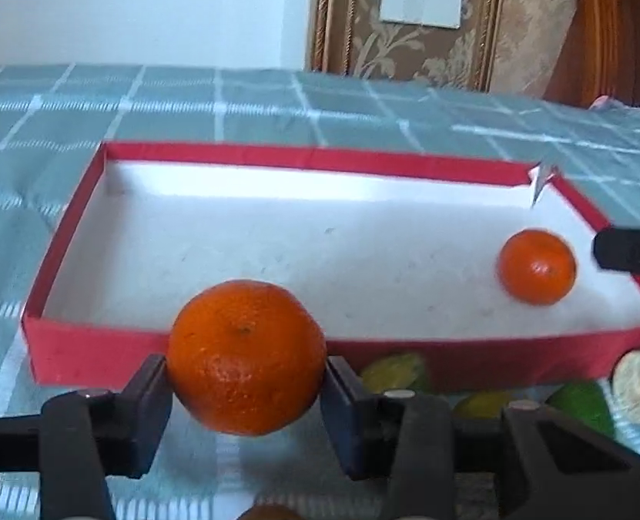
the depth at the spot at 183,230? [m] Close to 0.322 m.
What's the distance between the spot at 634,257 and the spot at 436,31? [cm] Around 88.0 cm.
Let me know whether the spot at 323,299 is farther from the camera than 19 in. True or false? False
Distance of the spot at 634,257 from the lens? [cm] Close to 20.3 cm.
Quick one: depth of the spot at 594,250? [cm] Approximately 22.5 cm.
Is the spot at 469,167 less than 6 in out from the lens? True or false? False
